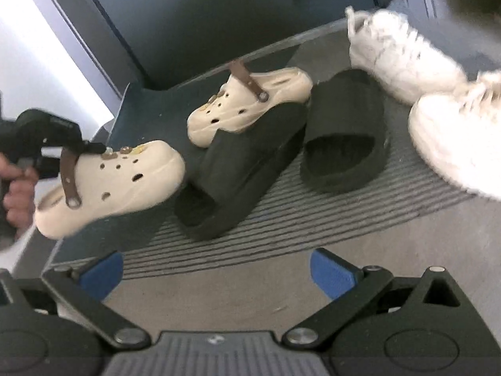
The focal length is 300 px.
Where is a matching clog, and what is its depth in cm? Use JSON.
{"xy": [248, 104], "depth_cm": 51.6}
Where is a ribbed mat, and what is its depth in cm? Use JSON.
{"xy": [351, 213], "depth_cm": 30.6}
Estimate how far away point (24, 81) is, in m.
0.657
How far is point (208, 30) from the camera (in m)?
0.877
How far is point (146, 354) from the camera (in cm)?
5.2
